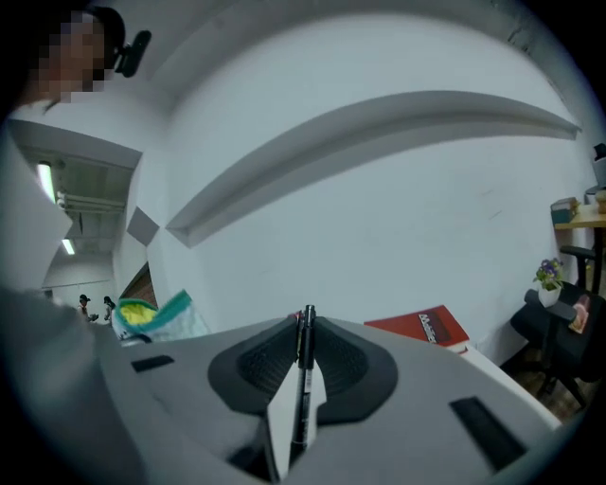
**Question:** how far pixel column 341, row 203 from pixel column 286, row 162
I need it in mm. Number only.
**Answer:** 317

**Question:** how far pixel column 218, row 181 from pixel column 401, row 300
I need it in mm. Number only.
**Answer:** 922

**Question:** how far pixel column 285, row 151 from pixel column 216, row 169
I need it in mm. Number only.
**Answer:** 317

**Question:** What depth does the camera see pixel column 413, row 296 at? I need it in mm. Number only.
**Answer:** 462

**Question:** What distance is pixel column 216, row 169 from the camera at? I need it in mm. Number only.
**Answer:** 537

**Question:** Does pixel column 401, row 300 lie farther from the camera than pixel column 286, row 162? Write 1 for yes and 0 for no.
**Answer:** 0

